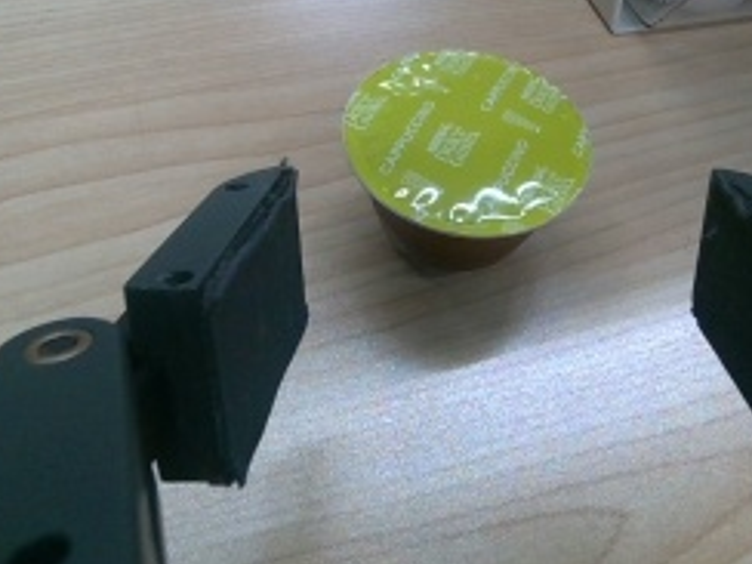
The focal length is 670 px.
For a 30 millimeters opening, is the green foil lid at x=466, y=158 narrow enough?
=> no
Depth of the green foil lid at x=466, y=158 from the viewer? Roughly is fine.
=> From the lens, the green foil lid at x=466, y=158 is about 137 millimeters away.
